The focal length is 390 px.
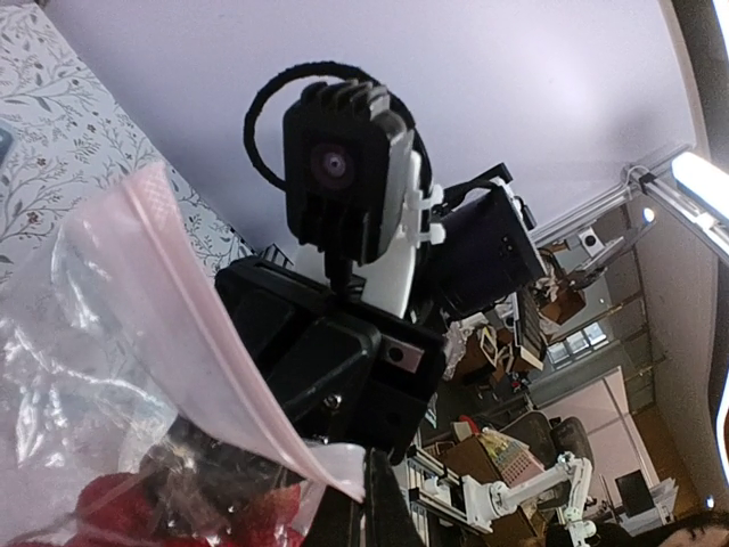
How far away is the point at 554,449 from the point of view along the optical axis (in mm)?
1499

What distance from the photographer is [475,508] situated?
876 mm

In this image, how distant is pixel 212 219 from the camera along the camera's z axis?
65.6 centimetres

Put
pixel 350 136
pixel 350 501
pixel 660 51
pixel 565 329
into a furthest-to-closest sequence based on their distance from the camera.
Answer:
1. pixel 565 329
2. pixel 660 51
3. pixel 350 136
4. pixel 350 501

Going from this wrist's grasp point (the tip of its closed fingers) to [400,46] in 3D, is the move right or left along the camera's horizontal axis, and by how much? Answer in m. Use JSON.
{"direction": "right", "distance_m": 0.064}

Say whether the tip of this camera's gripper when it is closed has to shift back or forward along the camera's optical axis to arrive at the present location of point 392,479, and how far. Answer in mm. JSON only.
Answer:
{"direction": "back", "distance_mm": 17}

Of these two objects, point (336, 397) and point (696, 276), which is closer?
point (336, 397)

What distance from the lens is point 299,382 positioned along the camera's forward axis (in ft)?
0.365

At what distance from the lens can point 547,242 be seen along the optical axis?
0.744 meters

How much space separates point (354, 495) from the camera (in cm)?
7.1

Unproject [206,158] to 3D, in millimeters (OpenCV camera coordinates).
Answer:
(-287, -204, 667)

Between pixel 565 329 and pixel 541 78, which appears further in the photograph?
pixel 565 329

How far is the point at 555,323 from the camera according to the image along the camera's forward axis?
14.023 ft

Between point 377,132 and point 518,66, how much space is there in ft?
2.052

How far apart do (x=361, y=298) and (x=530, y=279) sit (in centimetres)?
9.1

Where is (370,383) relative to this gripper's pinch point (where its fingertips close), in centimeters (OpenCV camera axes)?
(0.3, -0.8, 5.0)

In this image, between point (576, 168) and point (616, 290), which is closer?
point (576, 168)

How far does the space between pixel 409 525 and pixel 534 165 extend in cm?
72.6

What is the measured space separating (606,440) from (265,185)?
3544 millimetres

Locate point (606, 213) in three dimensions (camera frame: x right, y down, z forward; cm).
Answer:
(50.5, -11.2, 68.5)

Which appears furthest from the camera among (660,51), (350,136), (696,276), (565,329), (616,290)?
(565,329)

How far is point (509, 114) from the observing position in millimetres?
618

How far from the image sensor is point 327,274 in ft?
0.474

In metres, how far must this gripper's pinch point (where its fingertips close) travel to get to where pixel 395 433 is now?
0.053

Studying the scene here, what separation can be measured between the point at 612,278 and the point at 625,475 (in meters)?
2.731

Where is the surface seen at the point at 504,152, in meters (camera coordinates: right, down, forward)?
(0.261, -0.212, 0.656)

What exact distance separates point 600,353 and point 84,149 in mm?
5308
